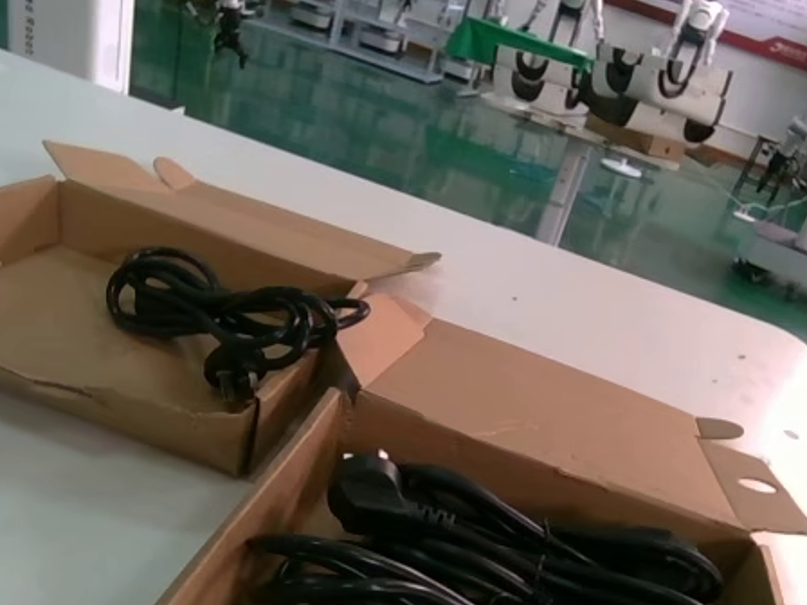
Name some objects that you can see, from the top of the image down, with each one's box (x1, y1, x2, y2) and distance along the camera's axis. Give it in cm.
1. green cloth: [447, 18, 594, 70]; 390.2 cm
2. open cardboard box: [585, 115, 688, 162]; 164.5 cm
3. coiled black power cable: [106, 247, 369, 403]; 44.6 cm

